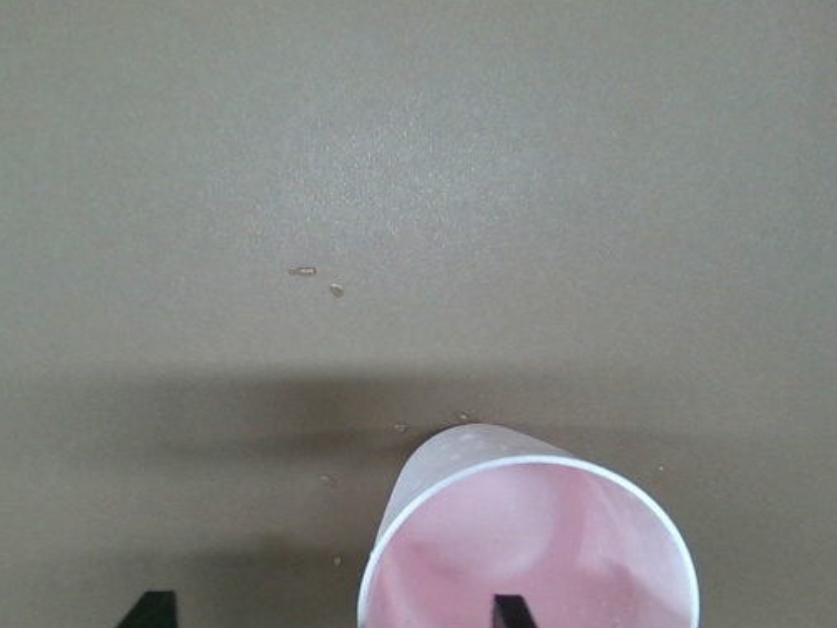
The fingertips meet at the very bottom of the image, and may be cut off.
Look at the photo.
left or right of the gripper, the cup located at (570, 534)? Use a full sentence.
To center on the cup located at (570, 534), the arm must translate right.

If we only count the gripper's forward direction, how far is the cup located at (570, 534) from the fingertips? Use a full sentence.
Counting only the direction the gripper points, the cup located at (570, 534) is ahead of the jaw tips by 4.7 centimeters.

